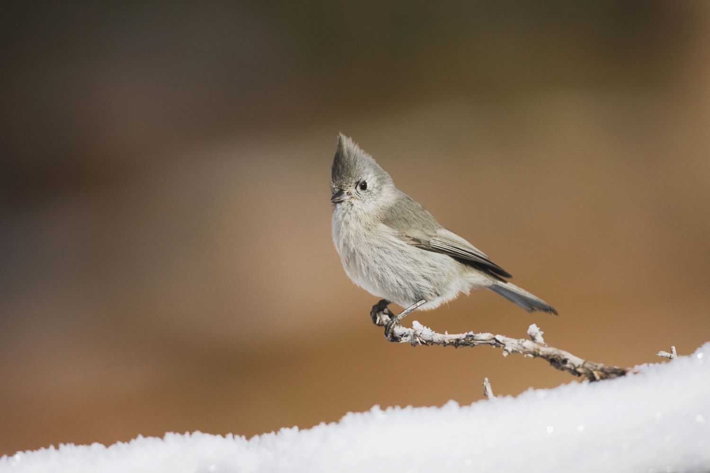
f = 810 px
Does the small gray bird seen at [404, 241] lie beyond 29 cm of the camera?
yep
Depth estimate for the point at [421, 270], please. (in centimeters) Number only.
42.5
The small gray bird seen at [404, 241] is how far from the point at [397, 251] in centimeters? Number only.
0.9
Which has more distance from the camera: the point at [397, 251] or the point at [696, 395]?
point at [397, 251]
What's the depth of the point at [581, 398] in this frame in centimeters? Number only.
32.7
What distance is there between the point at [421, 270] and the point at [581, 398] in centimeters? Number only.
12.3
